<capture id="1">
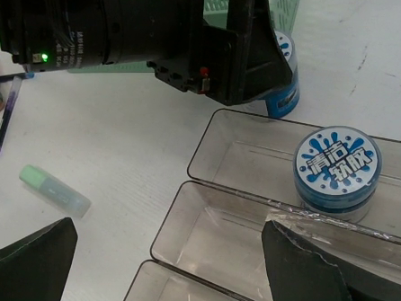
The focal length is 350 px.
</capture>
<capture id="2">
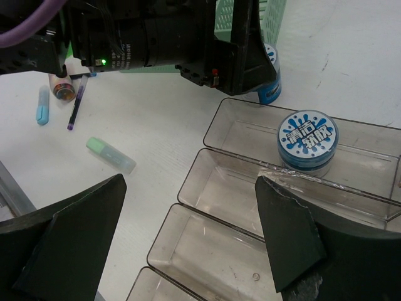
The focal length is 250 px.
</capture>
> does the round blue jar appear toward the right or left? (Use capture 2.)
right
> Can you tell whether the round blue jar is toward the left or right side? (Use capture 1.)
right
